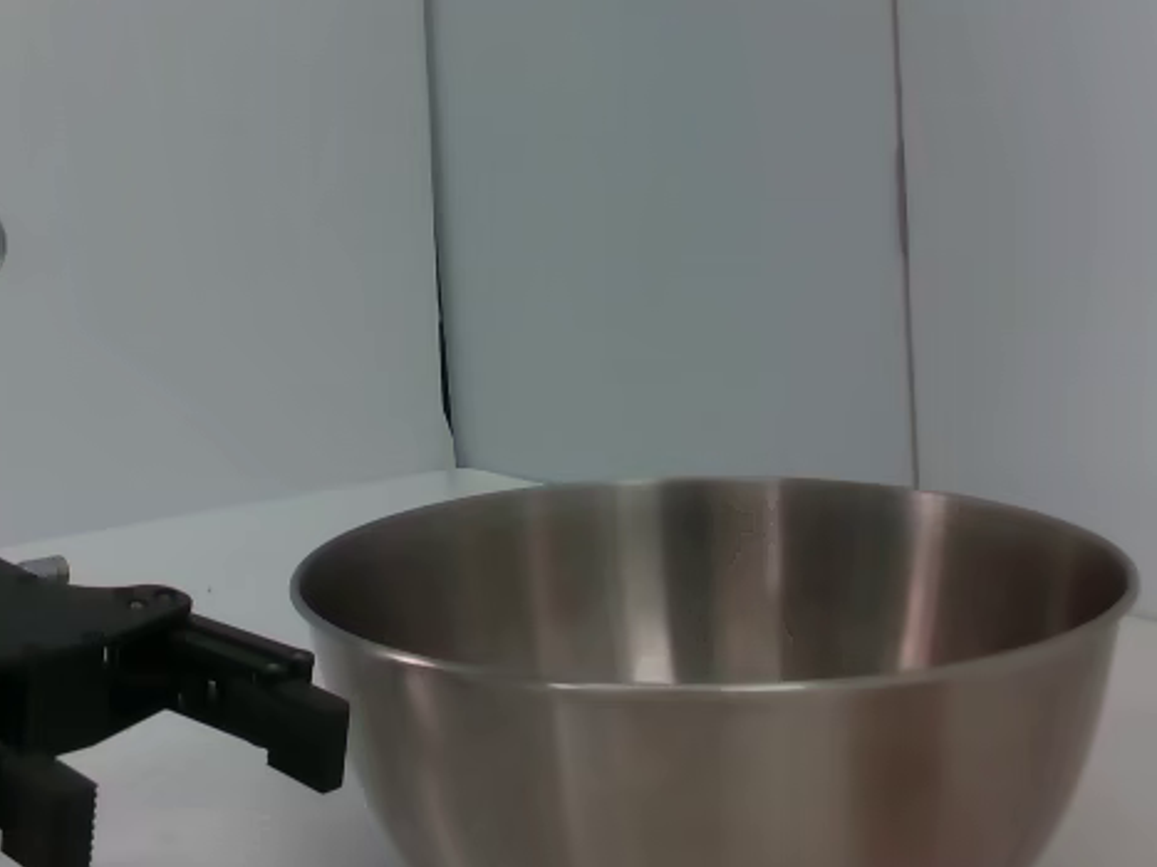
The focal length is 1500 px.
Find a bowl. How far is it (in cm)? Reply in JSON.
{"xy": [727, 712], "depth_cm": 32.3}
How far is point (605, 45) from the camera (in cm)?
88.2
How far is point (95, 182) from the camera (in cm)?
93.7
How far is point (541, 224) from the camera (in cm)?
95.4
